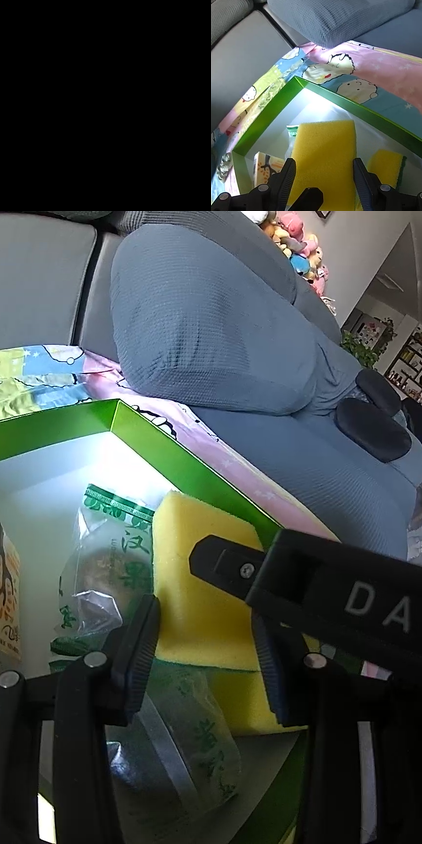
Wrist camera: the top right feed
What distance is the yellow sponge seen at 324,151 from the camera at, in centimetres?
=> 12.4 centimetres
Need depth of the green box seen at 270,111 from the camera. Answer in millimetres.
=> 259 millimetres
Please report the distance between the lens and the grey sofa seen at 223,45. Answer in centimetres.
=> 44.9 centimetres
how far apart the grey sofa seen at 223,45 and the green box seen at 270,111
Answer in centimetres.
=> 44.8 centimetres
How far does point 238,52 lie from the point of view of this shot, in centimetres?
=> 48.3 centimetres
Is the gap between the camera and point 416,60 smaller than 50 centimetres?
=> yes
